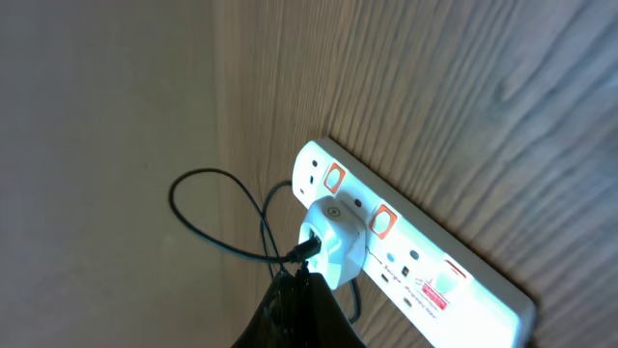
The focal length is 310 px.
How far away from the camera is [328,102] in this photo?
270mm

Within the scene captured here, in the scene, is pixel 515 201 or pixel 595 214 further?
pixel 515 201

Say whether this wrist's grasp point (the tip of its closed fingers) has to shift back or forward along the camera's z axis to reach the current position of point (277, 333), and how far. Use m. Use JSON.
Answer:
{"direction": "back", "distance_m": 0.037}

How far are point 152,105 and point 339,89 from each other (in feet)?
1.028

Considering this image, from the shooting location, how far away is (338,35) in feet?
0.786

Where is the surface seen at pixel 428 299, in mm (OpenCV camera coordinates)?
(78, 81, 199)

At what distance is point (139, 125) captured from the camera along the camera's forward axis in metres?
0.452

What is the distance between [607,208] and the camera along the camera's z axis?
135mm

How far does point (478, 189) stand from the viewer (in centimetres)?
18.1

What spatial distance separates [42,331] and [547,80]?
82.0 centimetres

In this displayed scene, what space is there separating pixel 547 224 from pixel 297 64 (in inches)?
8.94

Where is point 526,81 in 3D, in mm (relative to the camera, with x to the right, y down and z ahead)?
(105, -43, 147)

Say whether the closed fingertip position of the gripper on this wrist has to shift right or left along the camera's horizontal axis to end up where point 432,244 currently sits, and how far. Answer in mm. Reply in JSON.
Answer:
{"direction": "right", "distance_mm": 79}

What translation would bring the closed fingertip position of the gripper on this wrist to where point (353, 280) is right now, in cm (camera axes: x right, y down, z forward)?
(4.8, 7.2, 21.6)

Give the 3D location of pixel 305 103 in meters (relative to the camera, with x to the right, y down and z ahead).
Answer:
(0.000, -0.065, 0.299)

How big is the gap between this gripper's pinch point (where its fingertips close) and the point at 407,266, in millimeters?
132

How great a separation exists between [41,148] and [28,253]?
7.56 inches

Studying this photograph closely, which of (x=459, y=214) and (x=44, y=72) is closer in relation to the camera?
(x=459, y=214)

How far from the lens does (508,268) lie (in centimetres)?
17.7

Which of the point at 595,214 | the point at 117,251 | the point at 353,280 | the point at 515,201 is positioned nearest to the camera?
the point at 595,214

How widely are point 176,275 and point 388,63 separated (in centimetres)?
67.5

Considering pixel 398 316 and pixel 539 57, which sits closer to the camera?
pixel 539 57

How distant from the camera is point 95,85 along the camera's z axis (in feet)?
1.276

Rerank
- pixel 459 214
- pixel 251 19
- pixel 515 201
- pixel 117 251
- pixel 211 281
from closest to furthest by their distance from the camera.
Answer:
pixel 515 201 → pixel 459 214 → pixel 251 19 → pixel 117 251 → pixel 211 281

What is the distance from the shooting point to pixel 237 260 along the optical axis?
24.91 inches

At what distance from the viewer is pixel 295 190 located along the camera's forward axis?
0.306m

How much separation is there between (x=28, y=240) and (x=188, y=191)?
23.8cm
